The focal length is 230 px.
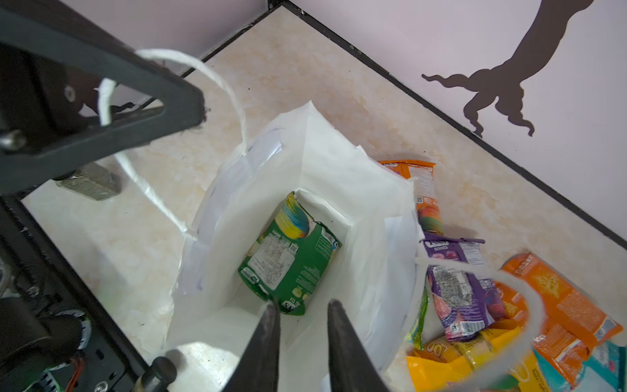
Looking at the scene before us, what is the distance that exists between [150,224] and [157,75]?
40.5 centimetres

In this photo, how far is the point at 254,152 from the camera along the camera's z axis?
0.198 m

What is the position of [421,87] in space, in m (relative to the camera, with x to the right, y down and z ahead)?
(0.263, -0.254, 0.567)

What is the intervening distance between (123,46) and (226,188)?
118mm

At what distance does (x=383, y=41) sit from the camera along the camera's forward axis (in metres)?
0.544

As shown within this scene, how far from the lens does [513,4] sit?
1.254 ft

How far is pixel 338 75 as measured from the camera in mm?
550

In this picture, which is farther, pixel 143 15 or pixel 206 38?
pixel 206 38

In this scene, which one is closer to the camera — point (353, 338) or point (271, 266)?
point (353, 338)

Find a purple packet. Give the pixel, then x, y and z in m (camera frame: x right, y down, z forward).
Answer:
(458, 282), at (0.233, 0.129, 0.392)

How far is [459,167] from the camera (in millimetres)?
513

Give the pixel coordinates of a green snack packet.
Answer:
(288, 253)

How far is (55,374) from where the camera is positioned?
321 mm

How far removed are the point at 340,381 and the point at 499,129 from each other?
64.7 centimetres

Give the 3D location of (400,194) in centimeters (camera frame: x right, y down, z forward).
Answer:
(7.6, -0.2, 20.7)

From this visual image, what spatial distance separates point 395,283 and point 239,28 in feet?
2.338

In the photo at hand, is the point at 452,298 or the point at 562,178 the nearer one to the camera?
the point at 452,298

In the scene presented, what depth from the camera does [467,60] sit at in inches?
18.77

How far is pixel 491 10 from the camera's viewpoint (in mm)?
401
